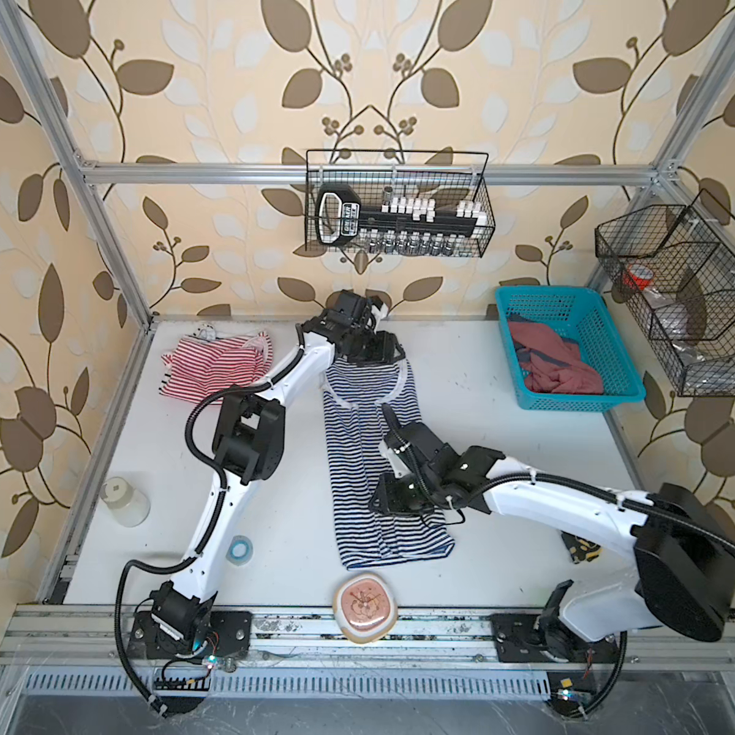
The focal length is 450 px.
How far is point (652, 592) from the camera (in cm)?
44.9
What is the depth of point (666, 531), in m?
0.489
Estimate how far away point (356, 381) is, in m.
1.098
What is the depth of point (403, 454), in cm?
65.5
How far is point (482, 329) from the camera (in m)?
1.208
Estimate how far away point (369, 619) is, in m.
0.746
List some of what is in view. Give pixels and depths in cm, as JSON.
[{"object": "teal plastic laundry basket", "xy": [569, 352], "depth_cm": 113.3}, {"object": "pink round dish", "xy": [365, 607], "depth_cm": 76.1}, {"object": "pink red garment", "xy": [543, 375], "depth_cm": 105.8}]
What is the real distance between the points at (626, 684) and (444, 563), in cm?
31.7
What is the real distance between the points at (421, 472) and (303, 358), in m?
0.252
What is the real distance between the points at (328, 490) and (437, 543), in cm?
23.3
